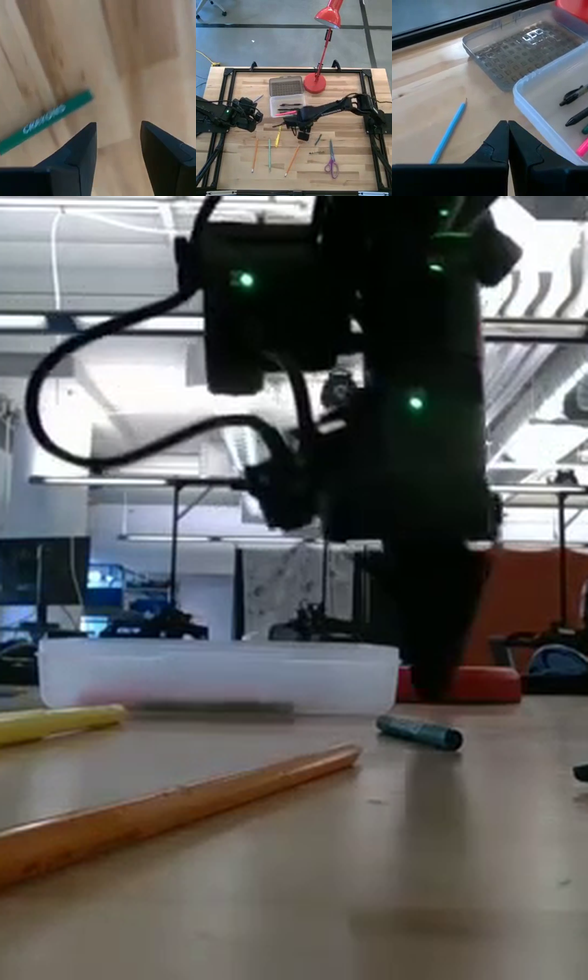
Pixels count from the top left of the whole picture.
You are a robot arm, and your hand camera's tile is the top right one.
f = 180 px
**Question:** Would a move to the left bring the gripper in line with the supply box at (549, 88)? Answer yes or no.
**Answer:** no

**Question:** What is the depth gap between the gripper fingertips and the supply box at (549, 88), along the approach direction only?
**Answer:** The supply box at (549, 88) is 16.8cm ahead.

